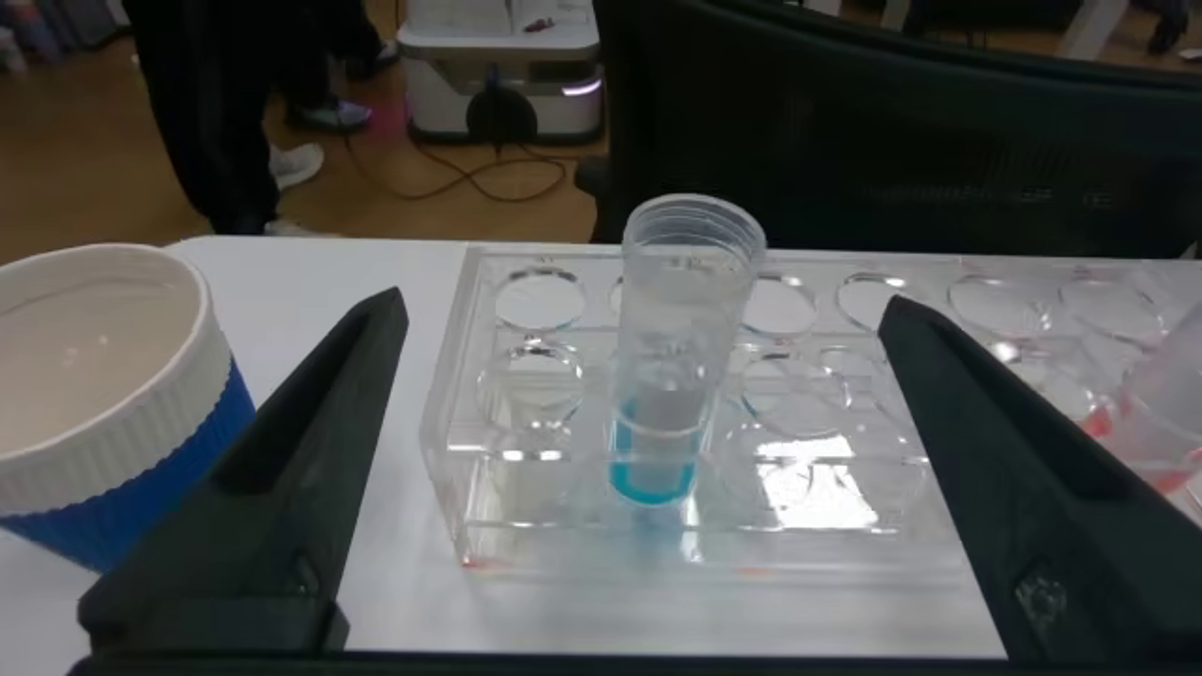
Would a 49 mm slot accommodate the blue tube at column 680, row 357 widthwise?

yes

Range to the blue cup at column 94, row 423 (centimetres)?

roughly 12.9 cm

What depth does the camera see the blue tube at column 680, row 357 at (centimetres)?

roughly 13.9 cm

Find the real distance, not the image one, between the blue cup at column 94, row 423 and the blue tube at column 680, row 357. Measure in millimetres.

roughly 128 mm

